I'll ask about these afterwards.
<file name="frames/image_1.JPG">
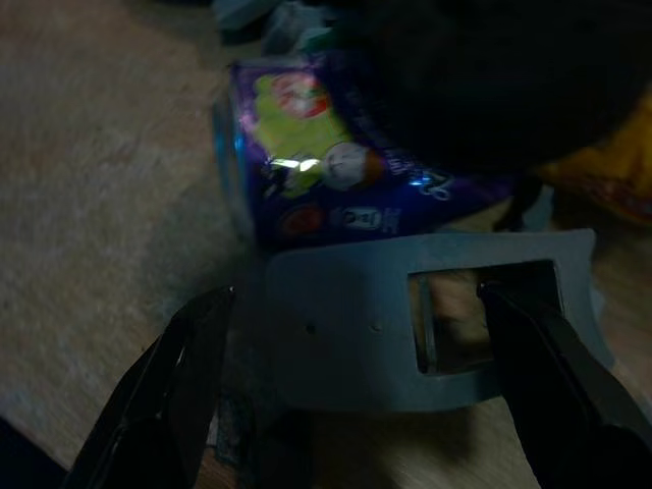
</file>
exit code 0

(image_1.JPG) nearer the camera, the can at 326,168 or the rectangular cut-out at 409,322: The rectangular cut-out
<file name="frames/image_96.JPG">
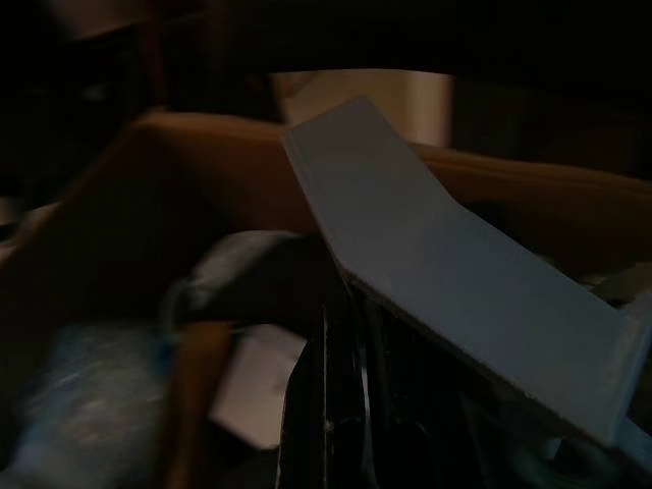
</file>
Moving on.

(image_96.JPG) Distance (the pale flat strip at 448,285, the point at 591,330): 2.4 centimeters
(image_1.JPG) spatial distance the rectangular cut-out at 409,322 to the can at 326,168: 5.2 centimeters
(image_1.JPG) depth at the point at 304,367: 10.6 centimeters
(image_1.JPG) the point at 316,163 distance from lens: 13.0 centimeters
